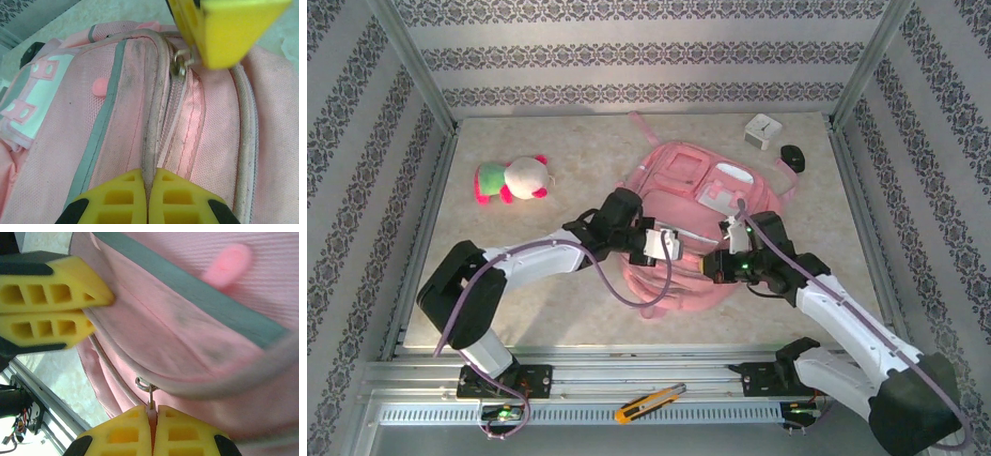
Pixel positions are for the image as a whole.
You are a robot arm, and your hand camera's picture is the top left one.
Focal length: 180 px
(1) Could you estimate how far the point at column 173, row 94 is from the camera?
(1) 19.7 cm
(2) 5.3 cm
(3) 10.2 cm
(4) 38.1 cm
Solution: 3
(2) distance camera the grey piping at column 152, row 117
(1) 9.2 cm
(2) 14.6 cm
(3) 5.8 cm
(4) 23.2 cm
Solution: 1
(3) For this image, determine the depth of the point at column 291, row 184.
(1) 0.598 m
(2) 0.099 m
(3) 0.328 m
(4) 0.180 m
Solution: 2
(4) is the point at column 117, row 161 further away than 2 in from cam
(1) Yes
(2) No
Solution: 1
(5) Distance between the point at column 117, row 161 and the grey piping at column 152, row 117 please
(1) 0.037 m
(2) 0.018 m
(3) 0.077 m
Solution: 1
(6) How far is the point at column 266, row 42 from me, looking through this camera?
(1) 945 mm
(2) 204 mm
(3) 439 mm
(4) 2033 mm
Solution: 2
